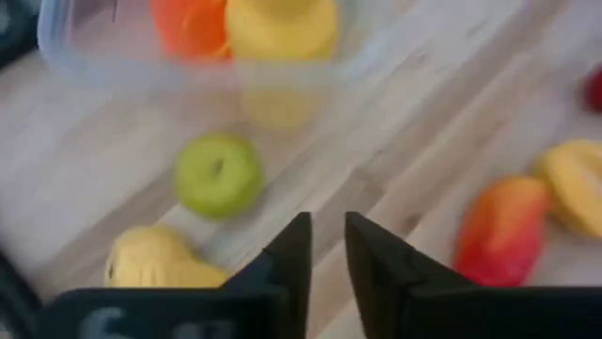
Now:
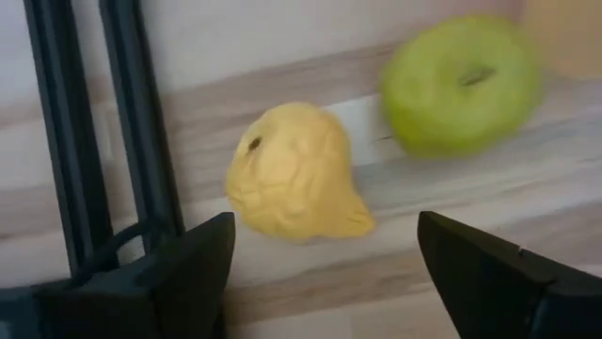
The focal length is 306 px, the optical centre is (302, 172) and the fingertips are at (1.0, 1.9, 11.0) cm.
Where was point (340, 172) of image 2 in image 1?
[173, 256]
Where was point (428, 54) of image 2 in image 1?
[186, 168]
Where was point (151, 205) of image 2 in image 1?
out of view
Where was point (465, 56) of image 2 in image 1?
[205, 161]
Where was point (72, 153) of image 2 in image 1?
out of view
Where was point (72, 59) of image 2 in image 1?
out of view
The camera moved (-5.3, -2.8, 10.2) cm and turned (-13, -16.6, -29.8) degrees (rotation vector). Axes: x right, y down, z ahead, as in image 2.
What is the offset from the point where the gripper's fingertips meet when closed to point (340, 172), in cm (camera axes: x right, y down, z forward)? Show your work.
In image 1: (173, 256)
Lens distortion: small
With the camera's turn undone = (173, 256) rotated by (13, 16.6, 29.8) degrees = (261, 137)
Shift in x = 261 − 340 = -79 px
Pixels from centre = 261 − 302 = -41 px
Depth = (focal length × move right − pixels from centre × move ahead) ÷ shift = (306 × (-5.3) − (-41) × 10.2) ÷ (-79) = (-1621.8 − (-418.2)) ÷ (-79) = -1203.6 ÷ (-79) = 15.2 cm
Right of the camera = (x − centre x) × depth ÷ focal length = (340 − 302) × 15.2 ÷ 306 = 1.9 cm
Down from the camera = (y − centre y) × depth ÷ focal length = (172 − 172) × 15.2 ÷ 306 = 0.0 cm
Offset = (right, down, depth) − fingertips = (1.9, 0.0, 15.2) − (1.0, 1.9, 11.0) = (0.9, -1.9, 4.2) cm
Between the fingers? no
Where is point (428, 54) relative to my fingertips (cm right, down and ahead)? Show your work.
In image 1: (186, 168)
Lens distortion: small
With the camera's turn undone = (186, 168) rotated by (13, 16.6, 29.8) degrees = (308, 67)
Shift in x = 308 − 428 = -120 px
Pixels from centre = 308 − 302 = 6 px
Depth = (focal length × move right − pixels from centre × move ahead) ÷ shift = (306 × (-5.3) − 6 × 10.2) ÷ (-120) = (-1621.8 − 61.2) ÷ (-120) = -1683 ÷ (-120) = 14.0 cm
Right of the camera = (x − centre x) × depth ÷ focal length = (428 − 302) × 14.0 ÷ 306 = 5.8 cm
Down from the camera = (y − centre y) × depth ÷ focal length = (54 − 172) × 14.0 ÷ 306 = -5.4 cm
Offset = (right, down, depth) − fingertips = (5.8, -5.4, 14.0) − (1.0, 1.9, 11.0) = (4.8, -7.3, 3.0) cm
Between the fingers? no
